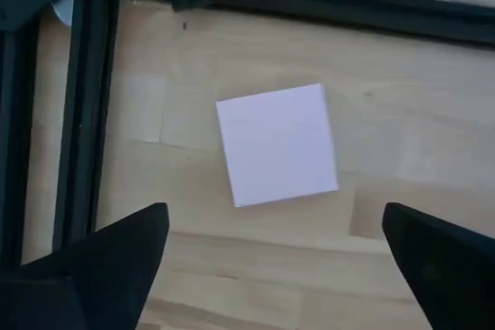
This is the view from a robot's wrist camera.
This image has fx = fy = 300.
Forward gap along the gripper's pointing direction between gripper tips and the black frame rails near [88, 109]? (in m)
0.10 m
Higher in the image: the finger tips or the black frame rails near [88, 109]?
the black frame rails near [88, 109]
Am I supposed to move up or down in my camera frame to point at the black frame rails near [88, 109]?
up
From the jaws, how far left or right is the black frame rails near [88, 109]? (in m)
0.12 m left
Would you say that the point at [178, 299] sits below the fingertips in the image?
yes
